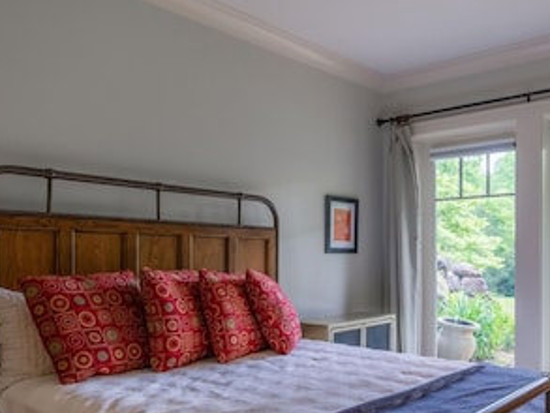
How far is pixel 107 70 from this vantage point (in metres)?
3.33

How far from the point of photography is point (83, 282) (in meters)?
2.66

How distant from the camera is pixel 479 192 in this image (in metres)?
4.32

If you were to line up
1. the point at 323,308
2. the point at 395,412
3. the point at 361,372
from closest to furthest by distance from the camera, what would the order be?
the point at 395,412 → the point at 361,372 → the point at 323,308

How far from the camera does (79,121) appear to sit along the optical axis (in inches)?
126

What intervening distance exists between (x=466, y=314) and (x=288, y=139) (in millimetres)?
2056

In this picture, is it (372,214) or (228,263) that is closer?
(228,263)

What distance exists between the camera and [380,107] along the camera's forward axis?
488 centimetres

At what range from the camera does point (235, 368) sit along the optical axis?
97.0 inches

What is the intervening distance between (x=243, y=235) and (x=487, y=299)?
2.09 metres

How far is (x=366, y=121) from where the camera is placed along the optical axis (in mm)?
4745

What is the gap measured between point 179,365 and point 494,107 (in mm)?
2974

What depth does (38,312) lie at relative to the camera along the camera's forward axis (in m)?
2.50

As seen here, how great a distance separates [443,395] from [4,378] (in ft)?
6.05

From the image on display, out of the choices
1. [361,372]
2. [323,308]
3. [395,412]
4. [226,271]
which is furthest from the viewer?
[323,308]

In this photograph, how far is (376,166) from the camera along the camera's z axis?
478 centimetres

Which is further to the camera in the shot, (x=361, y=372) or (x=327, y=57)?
(x=327, y=57)

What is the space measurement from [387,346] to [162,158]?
6.94ft

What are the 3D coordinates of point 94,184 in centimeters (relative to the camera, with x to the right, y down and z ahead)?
(-92, -9, 321)

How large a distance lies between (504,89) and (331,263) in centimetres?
192

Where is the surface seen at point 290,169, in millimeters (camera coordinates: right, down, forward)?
(141, -259, 4130)

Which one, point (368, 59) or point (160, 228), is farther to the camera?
point (368, 59)

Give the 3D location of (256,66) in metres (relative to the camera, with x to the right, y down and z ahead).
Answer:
(-0.08, -0.94, 4.00)
